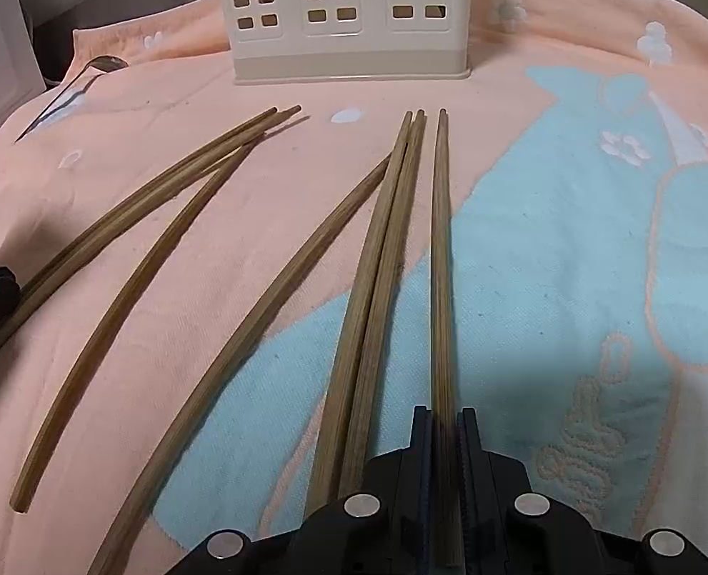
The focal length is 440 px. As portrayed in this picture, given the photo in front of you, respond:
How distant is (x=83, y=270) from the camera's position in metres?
0.201

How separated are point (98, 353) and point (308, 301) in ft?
0.310

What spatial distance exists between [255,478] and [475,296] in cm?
9.9

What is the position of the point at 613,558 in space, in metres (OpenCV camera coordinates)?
(0.043, 0.048, 0.056)

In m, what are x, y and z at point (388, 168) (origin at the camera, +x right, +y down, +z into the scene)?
(0.016, -0.059, 0.214)

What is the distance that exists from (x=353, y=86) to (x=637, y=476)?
29.7 cm

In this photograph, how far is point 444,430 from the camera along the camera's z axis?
122 mm

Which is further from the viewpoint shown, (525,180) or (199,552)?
(525,180)

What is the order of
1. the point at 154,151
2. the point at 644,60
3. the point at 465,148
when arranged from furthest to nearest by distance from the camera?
the point at 644,60 → the point at 154,151 → the point at 465,148

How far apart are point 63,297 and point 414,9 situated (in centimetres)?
27.6

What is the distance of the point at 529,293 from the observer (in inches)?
6.02

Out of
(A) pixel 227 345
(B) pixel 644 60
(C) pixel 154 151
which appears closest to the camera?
(A) pixel 227 345

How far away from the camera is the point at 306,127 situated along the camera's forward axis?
261 mm

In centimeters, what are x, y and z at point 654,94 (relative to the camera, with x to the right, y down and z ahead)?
(23.7, -16.6, 27.5)

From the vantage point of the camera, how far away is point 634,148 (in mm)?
217

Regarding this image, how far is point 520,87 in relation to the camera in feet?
0.922

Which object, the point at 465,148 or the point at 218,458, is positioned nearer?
the point at 218,458

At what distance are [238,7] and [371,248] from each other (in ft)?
0.819

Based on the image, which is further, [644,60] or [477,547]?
[644,60]

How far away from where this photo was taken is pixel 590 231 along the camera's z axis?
17.2 cm

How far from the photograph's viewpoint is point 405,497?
81 millimetres

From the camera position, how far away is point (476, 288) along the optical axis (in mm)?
158

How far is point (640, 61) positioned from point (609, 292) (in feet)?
1.043
